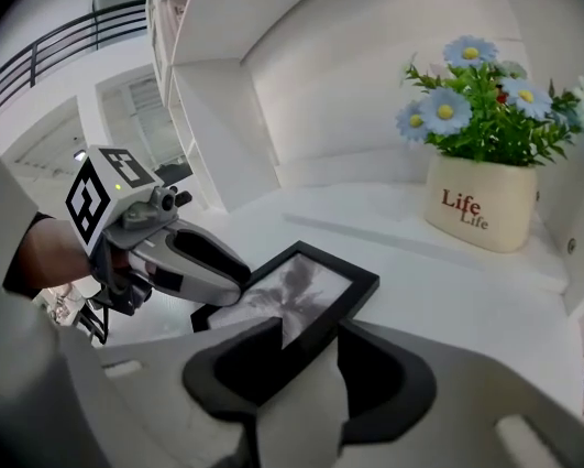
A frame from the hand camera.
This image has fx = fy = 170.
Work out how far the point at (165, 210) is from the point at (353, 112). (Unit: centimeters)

39.8

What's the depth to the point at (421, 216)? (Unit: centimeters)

17.5

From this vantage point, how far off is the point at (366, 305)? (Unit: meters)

0.123

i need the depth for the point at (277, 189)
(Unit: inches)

23.9

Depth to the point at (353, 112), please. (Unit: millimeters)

311

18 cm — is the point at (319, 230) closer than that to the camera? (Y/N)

N.

